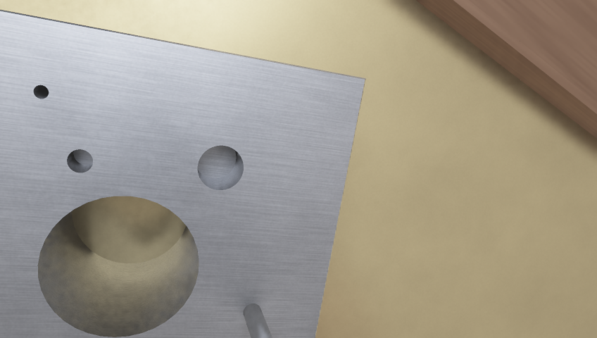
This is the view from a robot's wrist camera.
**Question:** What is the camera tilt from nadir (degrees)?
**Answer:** 21

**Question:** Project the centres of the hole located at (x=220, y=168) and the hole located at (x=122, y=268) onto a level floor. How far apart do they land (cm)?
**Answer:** 4.7

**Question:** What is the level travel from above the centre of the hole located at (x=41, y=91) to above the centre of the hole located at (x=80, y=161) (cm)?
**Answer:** 2.3

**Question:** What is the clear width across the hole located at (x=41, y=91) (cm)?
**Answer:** 0.4

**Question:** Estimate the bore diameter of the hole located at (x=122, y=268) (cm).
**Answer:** 5.1

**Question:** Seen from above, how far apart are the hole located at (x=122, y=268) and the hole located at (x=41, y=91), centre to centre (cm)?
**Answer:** 6.1

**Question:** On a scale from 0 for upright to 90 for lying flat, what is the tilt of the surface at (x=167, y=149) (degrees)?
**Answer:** 90

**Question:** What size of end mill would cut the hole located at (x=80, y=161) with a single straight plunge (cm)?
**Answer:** 0.7

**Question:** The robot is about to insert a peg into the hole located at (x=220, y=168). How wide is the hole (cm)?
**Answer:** 1.6

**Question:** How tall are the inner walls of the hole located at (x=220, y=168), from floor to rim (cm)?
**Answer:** 1.7

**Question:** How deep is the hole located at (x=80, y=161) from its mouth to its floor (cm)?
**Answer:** 1.2

